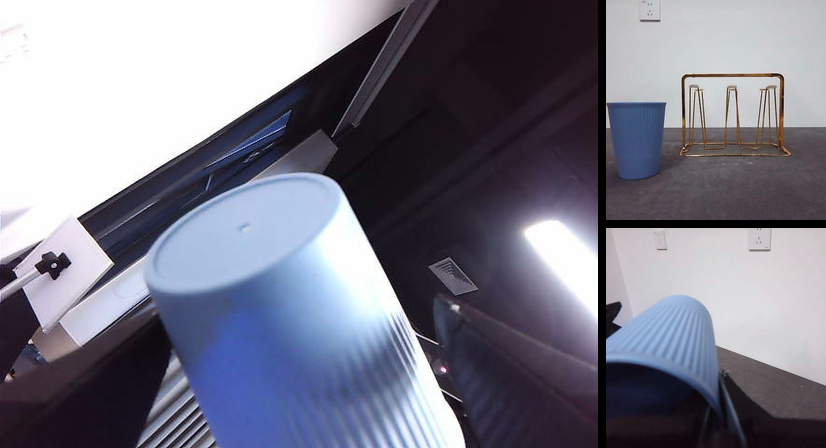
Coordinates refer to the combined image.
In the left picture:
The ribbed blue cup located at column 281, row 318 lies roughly 1.6 inches from the fingertips.
